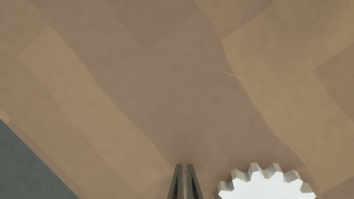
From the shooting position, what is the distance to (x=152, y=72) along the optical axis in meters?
0.108

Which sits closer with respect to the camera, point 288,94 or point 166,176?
point 288,94

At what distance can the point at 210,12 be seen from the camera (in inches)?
3.83

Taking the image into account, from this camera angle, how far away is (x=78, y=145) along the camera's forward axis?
125 mm

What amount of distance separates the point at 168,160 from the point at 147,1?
2.93 inches

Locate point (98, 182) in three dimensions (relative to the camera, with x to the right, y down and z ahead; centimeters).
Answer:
(-4.2, 4.5, 13.1)

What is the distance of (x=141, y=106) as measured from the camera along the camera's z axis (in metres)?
0.114

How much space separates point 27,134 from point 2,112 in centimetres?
1.6

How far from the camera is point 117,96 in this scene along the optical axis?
0.372 feet

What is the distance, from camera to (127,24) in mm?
102

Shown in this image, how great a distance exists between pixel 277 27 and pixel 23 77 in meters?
0.115

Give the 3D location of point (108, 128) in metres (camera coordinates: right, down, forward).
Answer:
(-0.033, 0.014, 0.119)

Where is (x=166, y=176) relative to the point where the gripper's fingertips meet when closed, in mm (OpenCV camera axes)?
(-9, 4, 7)

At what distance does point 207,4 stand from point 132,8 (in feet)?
0.099

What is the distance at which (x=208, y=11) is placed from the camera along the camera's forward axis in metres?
0.097

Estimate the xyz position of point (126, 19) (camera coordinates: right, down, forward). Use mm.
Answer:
(-21, -33, 102)

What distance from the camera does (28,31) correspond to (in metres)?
0.108

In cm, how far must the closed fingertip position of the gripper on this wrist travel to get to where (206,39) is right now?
6.3

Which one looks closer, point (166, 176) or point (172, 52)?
point (172, 52)

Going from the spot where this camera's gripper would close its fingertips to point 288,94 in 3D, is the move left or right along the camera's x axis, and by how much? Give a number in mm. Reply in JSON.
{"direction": "right", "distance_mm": 44}

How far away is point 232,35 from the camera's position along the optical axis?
99 millimetres
